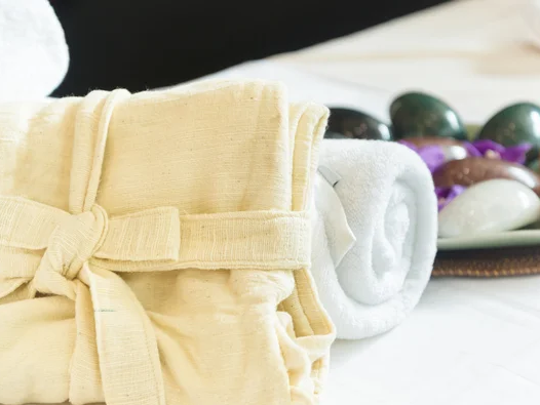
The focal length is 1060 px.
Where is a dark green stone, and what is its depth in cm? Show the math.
Position in the image: (424, 117)
Endpoints: (389, 110), (465, 128)
Size in pixels = sqrt((465 - 389)^2 + (128 - 110)^2) = 78 px
Physical size: about 5.9 cm
Depth = focal length * physical size / size in pixels = 1060 * 5.9 / 78 = 80.2 cm
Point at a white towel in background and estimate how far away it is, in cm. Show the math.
Position in the image: (372, 234)
Endpoints: (368, 336), (376, 142)
Size in pixels = sqrt((376 - 368)^2 + (336 - 142)^2) = 194 px
Physical size: about 10.9 cm
Depth = focal length * physical size / size in pixels = 1060 * 10.9 / 194 = 59.6 cm
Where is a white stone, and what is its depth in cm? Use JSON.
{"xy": [490, 209], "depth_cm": 66.6}
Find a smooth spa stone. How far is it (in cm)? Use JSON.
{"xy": [486, 173], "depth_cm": 70.6}
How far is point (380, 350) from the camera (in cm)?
60.3
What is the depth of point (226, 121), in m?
0.546
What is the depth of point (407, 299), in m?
0.622
